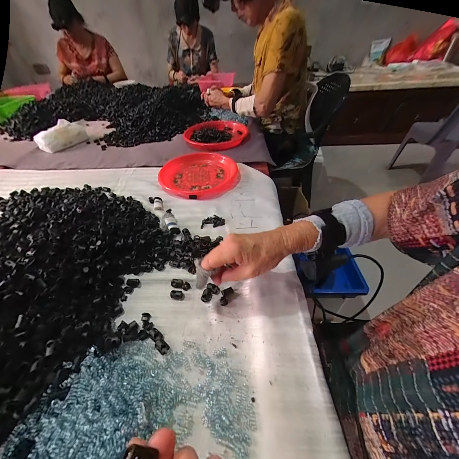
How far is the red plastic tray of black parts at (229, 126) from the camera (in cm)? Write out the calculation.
Endpoints: (182, 135), (247, 135)
True span ≈ 23.4 cm
Span in pixels = 247 - 182 = 65 px
Focal length ≈ 210 px
Distance from the camera = focal length * true span / span in pixels = 210 * 23.4 / 65 = 75.6 cm
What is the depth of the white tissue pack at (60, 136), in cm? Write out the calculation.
Endpoints: (37, 145), (83, 126)
True span ≈ 19.5 cm
Span in pixels = sqrt((83 - 37)^2 + (145 - 126)^2) = 50 px
Distance from the camera = focal length * true span / span in pixels = 210 * 19.5 / 50 = 81.9 cm
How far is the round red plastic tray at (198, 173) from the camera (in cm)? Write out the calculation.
Endpoints: (157, 176), (240, 176)
True span ≈ 23.7 cm
Span in pixels = 240 - 157 = 83 px
Distance from the camera = focal length * true span / span in pixels = 210 * 23.7 / 83 = 60.0 cm
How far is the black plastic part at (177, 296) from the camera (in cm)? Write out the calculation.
Endpoints: (169, 295), (184, 295)
True span ≈ 2.5 cm
Span in pixels = 184 - 169 = 15 px
Distance from the camera = focal length * true span / span in pixels = 210 * 2.5 / 15 = 35.0 cm
